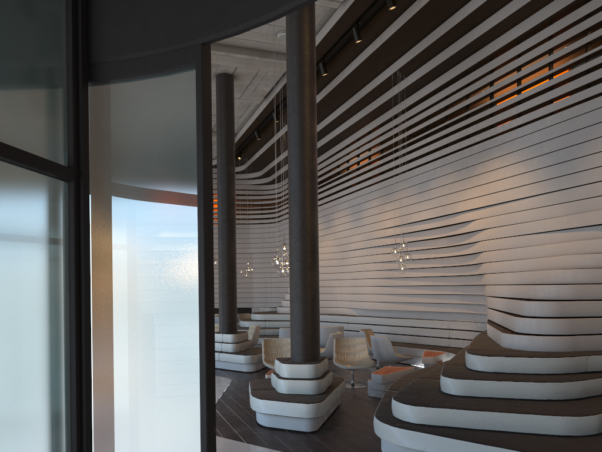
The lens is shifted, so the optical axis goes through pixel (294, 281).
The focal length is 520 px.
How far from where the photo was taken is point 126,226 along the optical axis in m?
1.86

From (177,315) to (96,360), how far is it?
0.37 m

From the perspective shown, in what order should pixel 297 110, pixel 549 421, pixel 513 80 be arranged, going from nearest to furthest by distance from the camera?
pixel 549 421 → pixel 297 110 → pixel 513 80

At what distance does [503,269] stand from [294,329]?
3.52 metres

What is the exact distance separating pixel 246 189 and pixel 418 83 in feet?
33.3

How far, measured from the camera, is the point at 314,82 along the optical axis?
6.48 m

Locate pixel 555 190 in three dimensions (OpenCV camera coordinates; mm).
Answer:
(3547, -1241, 7063)

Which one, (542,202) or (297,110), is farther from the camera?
(542,202)

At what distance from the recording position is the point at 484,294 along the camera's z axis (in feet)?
29.1

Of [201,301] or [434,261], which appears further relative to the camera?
[434,261]

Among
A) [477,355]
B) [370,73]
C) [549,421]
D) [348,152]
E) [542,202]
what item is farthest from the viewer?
[348,152]

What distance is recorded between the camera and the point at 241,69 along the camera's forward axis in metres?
10.4

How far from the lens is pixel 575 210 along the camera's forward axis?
672 cm

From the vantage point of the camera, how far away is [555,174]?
7.02m

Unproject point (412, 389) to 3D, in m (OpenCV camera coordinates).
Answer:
(1.22, 1.12, 5.40)

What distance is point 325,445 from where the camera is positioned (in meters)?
5.36

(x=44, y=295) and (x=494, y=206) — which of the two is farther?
(x=494, y=206)

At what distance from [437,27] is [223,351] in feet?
22.7

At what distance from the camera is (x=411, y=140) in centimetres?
1035

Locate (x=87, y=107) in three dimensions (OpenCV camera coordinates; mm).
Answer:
(-737, -617, 1840)

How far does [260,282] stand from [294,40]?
42.0 feet

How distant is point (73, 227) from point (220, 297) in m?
8.85

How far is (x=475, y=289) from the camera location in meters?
9.49
